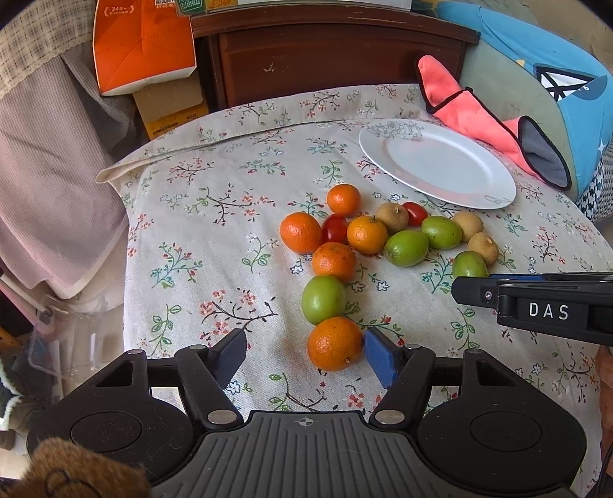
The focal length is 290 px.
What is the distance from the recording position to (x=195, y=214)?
0.258m

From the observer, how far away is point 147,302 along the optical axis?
0.202 meters

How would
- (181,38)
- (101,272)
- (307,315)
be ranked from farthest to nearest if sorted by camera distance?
(101,272) → (181,38) → (307,315)

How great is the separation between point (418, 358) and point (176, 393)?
0.143m

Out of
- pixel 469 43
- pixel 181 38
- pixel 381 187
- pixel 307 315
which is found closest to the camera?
pixel 307 315

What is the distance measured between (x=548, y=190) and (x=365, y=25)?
366 mm

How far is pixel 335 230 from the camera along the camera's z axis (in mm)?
221

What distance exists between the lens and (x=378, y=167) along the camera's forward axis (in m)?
0.270

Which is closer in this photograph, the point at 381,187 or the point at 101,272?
the point at 381,187

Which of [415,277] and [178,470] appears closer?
[178,470]

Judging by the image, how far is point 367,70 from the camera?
0.372m

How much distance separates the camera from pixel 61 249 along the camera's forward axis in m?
0.371

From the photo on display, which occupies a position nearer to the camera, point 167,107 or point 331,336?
point 331,336

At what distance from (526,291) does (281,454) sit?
13.6 centimetres

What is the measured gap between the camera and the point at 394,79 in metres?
0.397

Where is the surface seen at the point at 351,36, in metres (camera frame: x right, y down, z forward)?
(0.064, -0.336, 0.317)

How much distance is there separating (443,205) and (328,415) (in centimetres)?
25.9

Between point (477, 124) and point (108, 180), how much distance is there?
0.565 metres

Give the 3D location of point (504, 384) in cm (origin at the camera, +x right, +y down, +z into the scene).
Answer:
(6.2, 3.8, 6.9)

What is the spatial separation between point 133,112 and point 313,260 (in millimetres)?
470

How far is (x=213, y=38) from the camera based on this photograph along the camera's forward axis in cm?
27.2

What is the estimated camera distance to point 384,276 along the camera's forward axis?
0.214m

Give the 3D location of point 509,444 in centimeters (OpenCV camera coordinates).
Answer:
(4.5, 4.0, 4.2)
